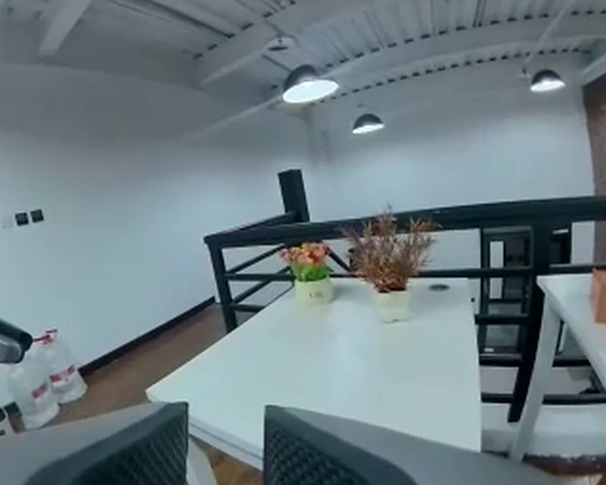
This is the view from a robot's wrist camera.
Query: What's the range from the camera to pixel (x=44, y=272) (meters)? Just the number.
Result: 1.717
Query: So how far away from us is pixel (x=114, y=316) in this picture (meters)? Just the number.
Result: 2.291
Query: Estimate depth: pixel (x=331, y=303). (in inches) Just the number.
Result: 38.2
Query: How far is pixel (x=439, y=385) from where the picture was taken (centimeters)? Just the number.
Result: 49.4
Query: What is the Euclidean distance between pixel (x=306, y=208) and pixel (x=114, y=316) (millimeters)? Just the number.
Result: 2135
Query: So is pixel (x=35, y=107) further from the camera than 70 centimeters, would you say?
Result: Yes
